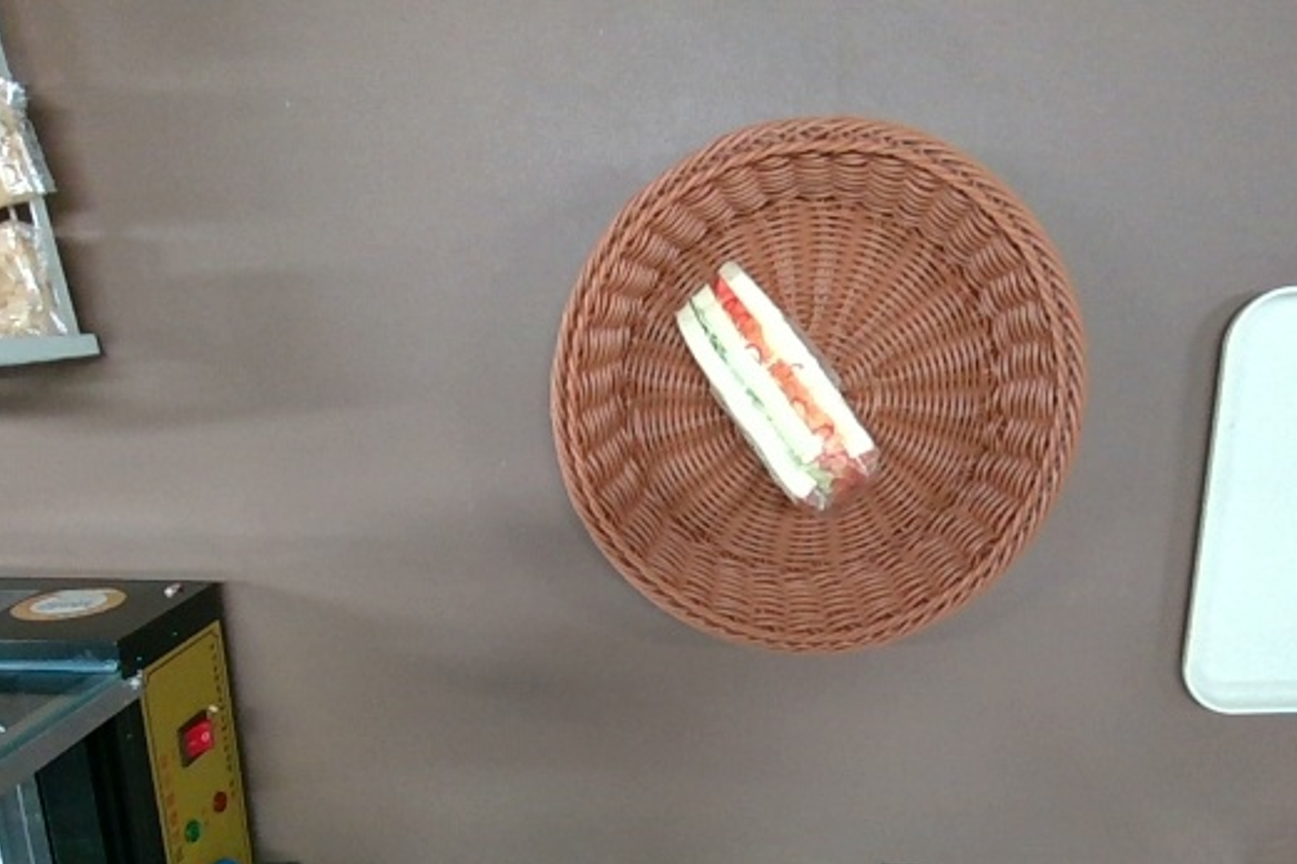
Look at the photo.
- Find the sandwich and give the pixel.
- (x=775, y=392)
